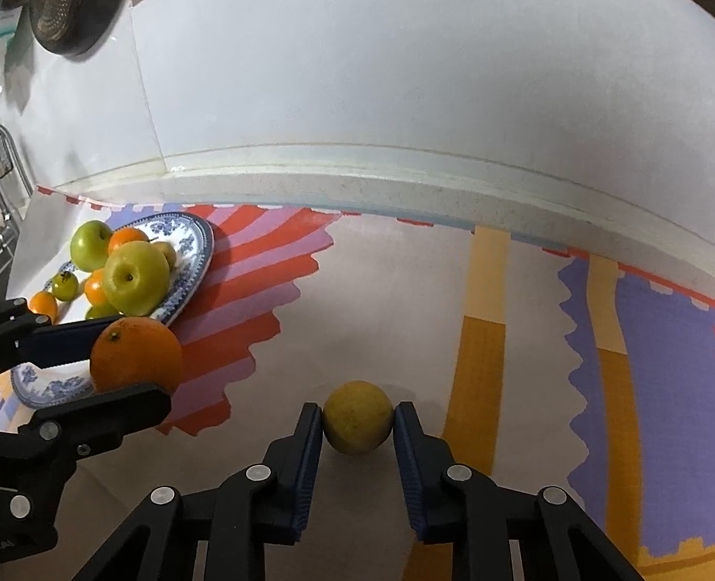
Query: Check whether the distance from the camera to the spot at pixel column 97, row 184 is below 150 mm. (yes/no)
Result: No.
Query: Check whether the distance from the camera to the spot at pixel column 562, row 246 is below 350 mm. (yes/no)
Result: Yes.
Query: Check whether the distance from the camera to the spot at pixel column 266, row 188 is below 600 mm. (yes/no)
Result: Yes.
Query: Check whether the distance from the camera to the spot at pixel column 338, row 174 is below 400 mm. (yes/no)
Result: Yes.
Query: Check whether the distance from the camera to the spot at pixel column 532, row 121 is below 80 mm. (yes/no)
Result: No.
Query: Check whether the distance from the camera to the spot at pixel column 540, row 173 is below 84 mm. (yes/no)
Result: No.
